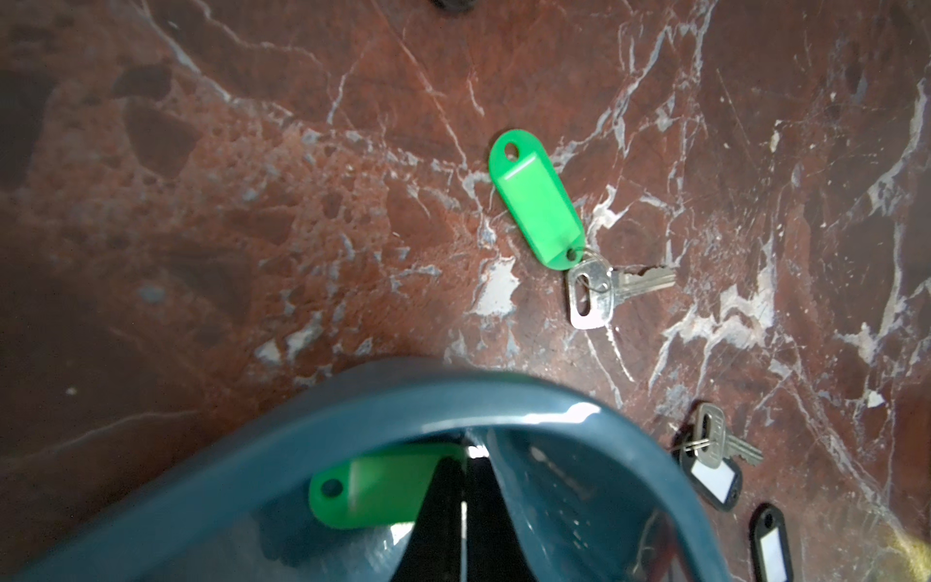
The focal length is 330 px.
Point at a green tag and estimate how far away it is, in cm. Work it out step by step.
Pixel: (525, 178)
Opposite edges: (502, 135), (572, 266)
Size in pixels = √((572 − 502)² + (266 − 135)²) = 149 px
Physical size ≈ 4.9 cm
Depth = focal length × physical size / size in pixels = 330 × 4.9 / 149 = 10.9 cm
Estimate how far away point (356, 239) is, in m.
0.097
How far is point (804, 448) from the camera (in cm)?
17.0
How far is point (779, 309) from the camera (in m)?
0.160
